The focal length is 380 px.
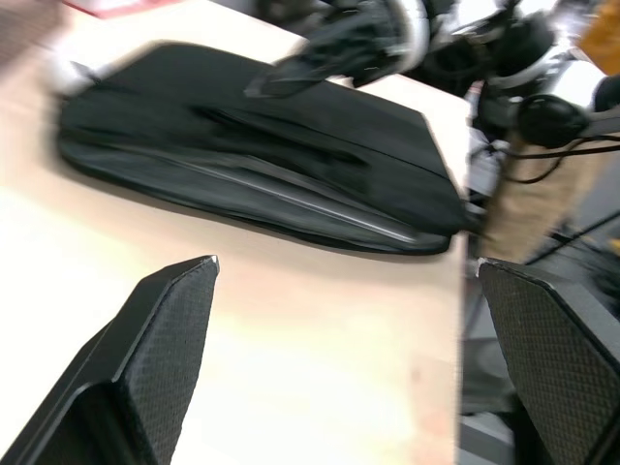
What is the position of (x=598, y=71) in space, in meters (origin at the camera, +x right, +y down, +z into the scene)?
(0.264, -0.145, 0.344)

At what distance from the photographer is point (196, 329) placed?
8.3cm

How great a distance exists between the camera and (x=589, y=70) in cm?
33.5

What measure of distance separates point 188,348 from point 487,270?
2.94 inches

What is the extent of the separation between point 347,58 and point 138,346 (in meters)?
0.24

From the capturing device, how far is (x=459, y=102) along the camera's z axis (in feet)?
2.17

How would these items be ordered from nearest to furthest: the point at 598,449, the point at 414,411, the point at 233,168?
the point at 598,449, the point at 414,411, the point at 233,168

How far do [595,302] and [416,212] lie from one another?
0.28 m

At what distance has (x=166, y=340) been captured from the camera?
6.8cm

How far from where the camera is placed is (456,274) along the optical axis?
1.060 ft

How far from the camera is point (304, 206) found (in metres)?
0.32

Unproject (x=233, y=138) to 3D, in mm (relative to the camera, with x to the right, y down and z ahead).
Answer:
(-68, -83, 347)

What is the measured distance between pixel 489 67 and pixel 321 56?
0.17 m

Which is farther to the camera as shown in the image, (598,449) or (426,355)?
(426,355)

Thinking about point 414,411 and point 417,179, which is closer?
point 414,411

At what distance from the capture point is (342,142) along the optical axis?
0.37m

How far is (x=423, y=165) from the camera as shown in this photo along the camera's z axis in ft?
1.32

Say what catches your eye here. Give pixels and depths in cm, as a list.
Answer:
- bag [262, 165]: 32.9 cm
